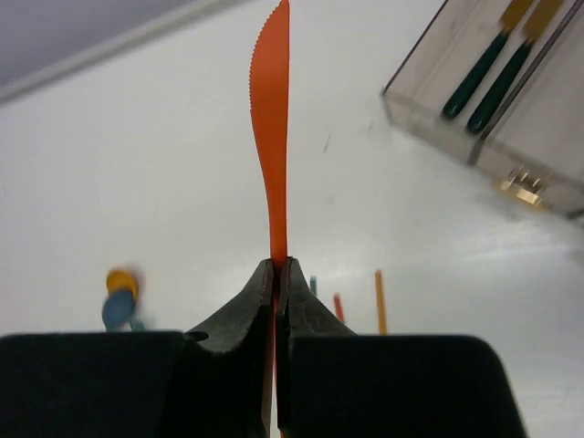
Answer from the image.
distance the spot at [226, 89] to the spot at [21, 289] (m) ... 0.360
the spot at [453, 285] to the spot at [409, 188] dist (m) ... 0.087
more remote of the spot at [490, 231] and the spot at [226, 89] ... spot at [226, 89]
farthest of the spot at [499, 342] and the spot at [21, 289] ... spot at [21, 289]
